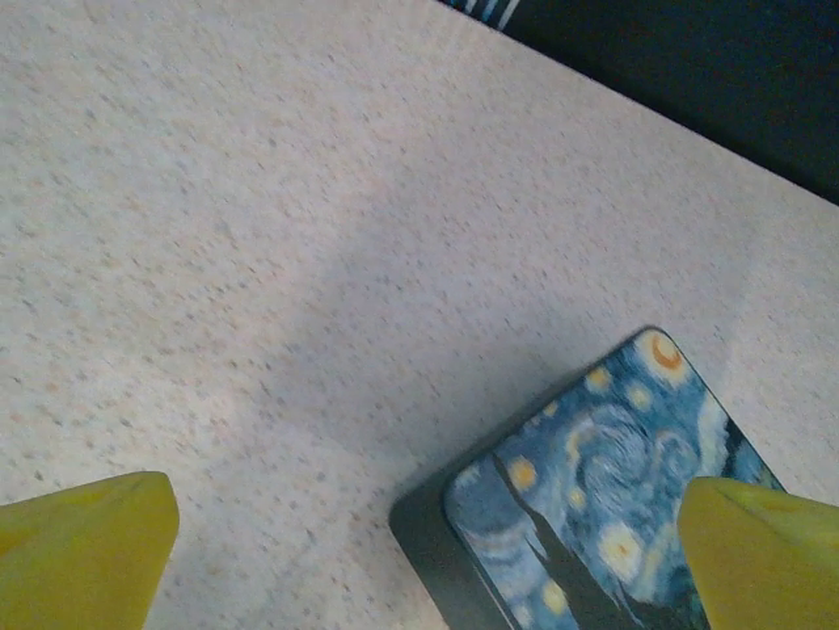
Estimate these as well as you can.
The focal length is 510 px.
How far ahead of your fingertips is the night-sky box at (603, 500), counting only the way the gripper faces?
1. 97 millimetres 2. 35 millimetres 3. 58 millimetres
1.

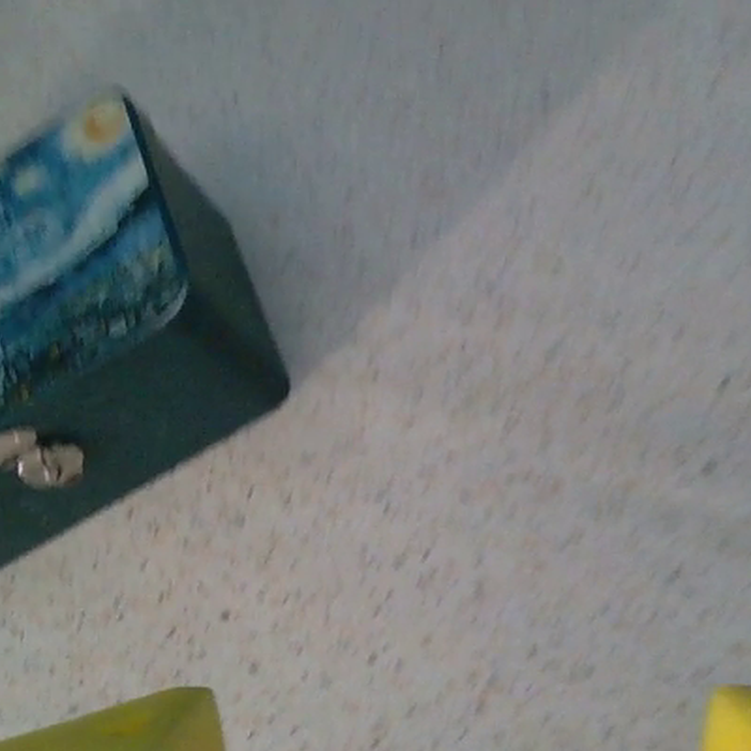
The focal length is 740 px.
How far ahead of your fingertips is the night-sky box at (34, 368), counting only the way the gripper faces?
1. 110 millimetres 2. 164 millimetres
2.

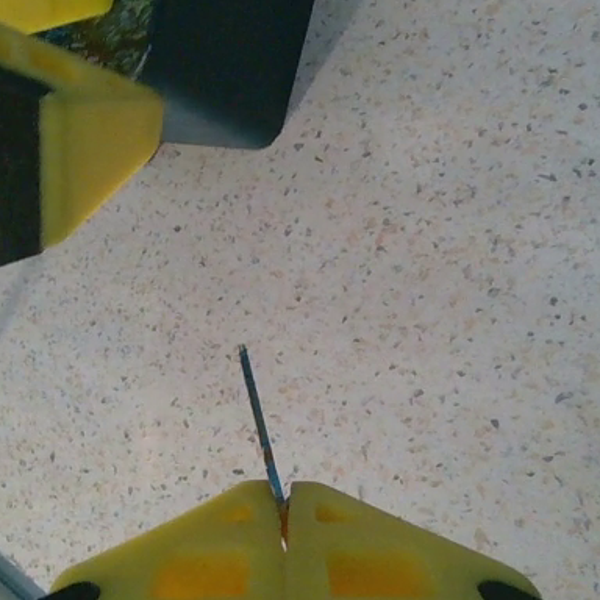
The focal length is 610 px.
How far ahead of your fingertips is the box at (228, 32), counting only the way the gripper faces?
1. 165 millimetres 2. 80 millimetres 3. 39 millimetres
1.

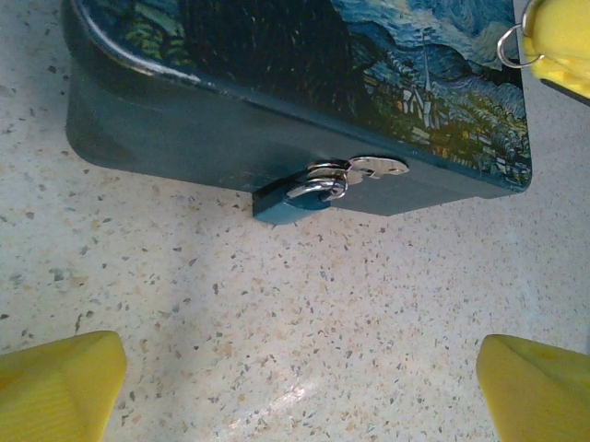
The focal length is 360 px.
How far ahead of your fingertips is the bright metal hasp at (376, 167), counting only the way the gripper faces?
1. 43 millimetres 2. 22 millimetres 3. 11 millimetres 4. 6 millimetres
1.

